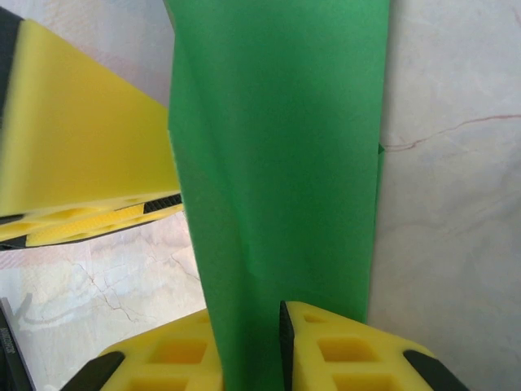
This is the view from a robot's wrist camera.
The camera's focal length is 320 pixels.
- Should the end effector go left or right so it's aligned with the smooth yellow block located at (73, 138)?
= left
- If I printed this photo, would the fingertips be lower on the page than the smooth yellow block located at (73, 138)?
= yes
